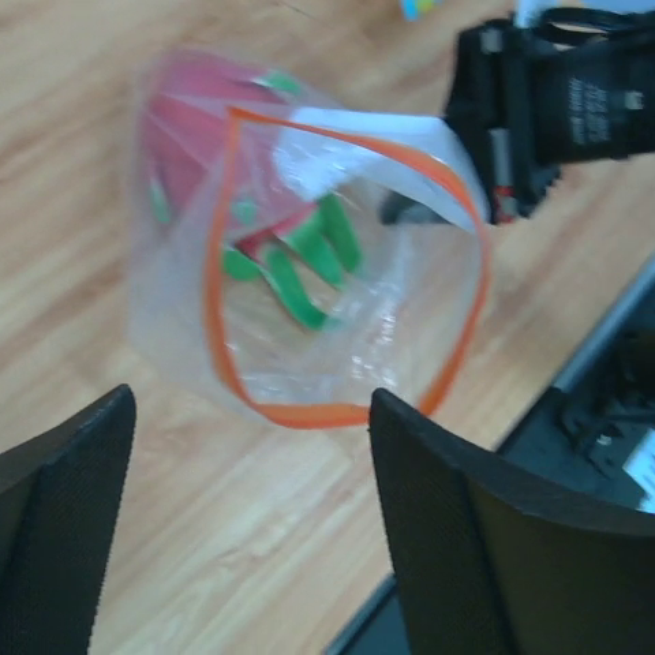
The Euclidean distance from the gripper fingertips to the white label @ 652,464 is 43.8 centimeters.
